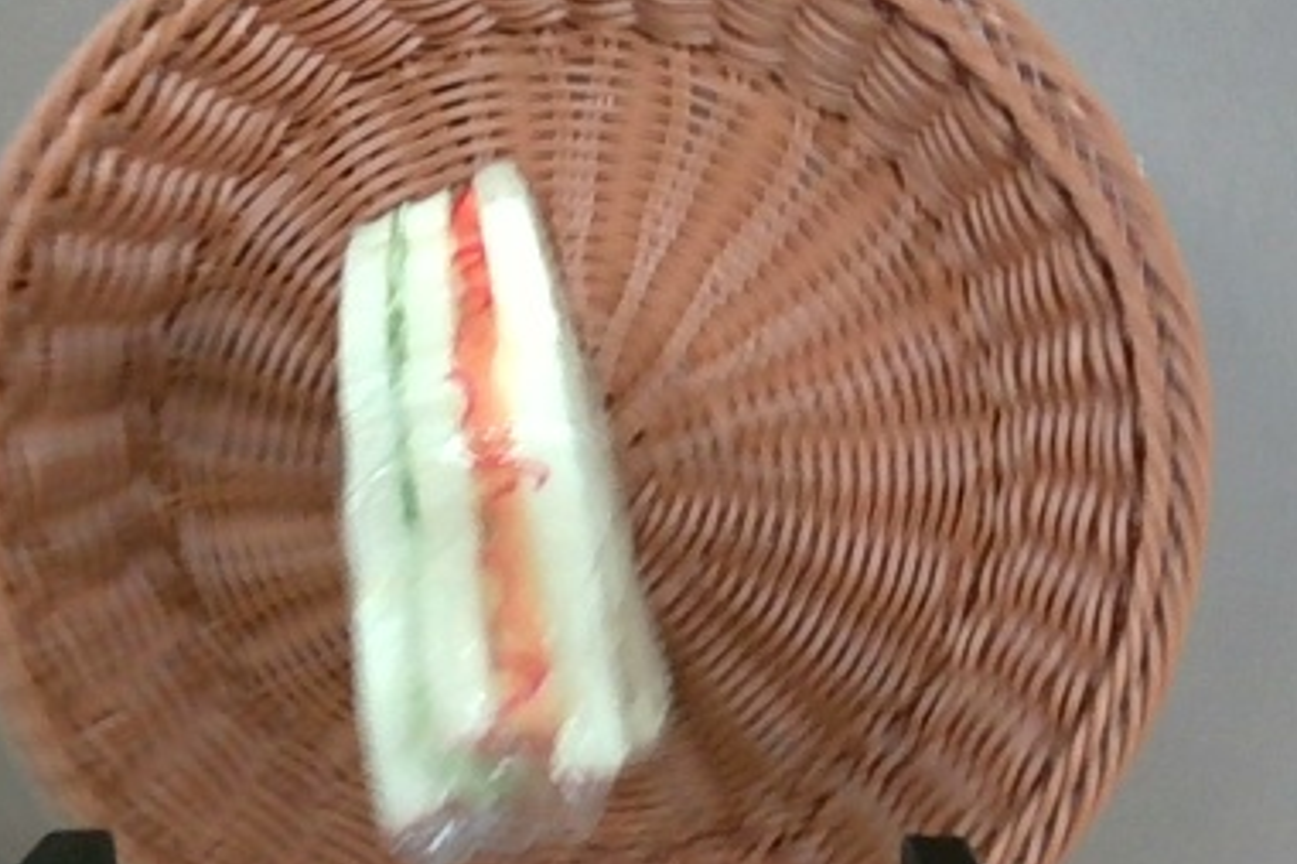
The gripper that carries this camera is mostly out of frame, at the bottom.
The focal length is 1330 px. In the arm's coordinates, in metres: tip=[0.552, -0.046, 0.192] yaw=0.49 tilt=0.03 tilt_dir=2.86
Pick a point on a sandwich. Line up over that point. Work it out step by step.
Sandwich: pixel (489, 517)
Where the gripper would land: (558, 654)
Error right in the picture ~ -0.014 m
Error up in the picture ~ 0.022 m
Picture right, in the arm's axes = (cos(yaw), sin(yaw)) = (cos(0.49), sin(0.49)) = (0.882, 0.471)
Picture up, in the arm's axes = (-sin(yaw), cos(yaw)) = (-0.471, 0.882)
Move = error right * picture right + error up * picture up = -0.014 * (0.882, 0.471) + 0.022 * (-0.471, 0.882) = (-0.023, 0.013) m
Target = tip + move = (0.552, -0.046) + (-0.023, 0.013) = (0.529, -0.033) m
Length of the move = sqrt((-0.023)**2 + 0.013**2) = 0.026 m
Lined up before the move (within 0.02 m)? 0.026 >= 0.02, so no
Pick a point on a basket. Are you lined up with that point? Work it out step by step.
Basket: pixel (950, 380)
Where the gripper would land: (558, 654)
Error right in the picture ~ 0.094 m
Error up in the picture ~ 0.038 m
Picture right, in the arm's axes = (cos(yaw), sin(yaw)) = (cos(0.49), sin(0.49)) = (0.882, 0.471)
Picture up, in the arm's axes = (-sin(yaw), cos(yaw)) = (-0.471, 0.882)
Move = error right * picture right + error up * picture up = 0.094 * (0.882, 0.471) + 0.038 * (-0.471, 0.882) = (0.065, 0.078) m
Target = tip + move = (0.552, -0.046) + (0.065, 0.078) = (0.617, 0.032) m
Length of the move = sqrt(0.065**2 + 0.078**2) = 0.102 m
Lined up (within 0.02 m)? 0.102 >= 0.02, so no
